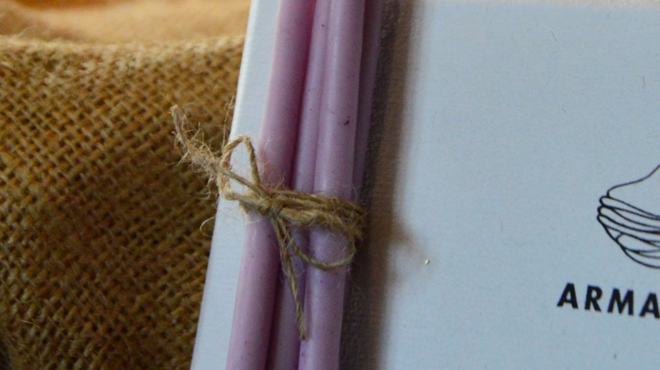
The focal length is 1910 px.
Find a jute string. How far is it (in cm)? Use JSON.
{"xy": [275, 204], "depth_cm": 35.2}
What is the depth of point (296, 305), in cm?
35.1
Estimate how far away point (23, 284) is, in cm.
39.4
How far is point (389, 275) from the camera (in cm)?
36.1
